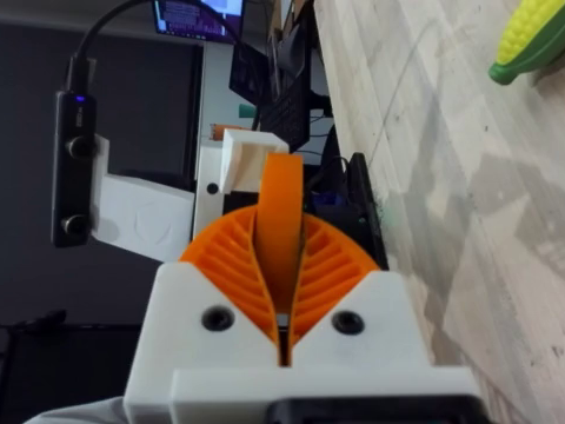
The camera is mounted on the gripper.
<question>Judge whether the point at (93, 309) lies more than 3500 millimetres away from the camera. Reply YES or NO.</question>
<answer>NO.</answer>
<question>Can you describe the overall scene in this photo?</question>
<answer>A white and orange gripper reaches out beside a pale wooden surface, with a yellow and green toy-like corn cob at the edge of the view. A black bar-shaped device with a cable is attached to a white bracket. The background is dark, with a lit screen and other equipment partly visible.</answer>
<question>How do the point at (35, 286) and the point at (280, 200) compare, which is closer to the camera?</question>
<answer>The point at (280, 200).</answer>
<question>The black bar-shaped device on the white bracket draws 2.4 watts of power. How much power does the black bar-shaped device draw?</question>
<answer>It draws 2.4 watts.</answer>
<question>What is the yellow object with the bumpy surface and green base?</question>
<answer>It looks like a toy ear of corn.</answer>
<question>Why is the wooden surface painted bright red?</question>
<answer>It isn't red; the wooden surface is a pale, natural wood colour.</answer>
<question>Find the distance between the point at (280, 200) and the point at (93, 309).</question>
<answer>Approximately 2222 millimetres.</answer>
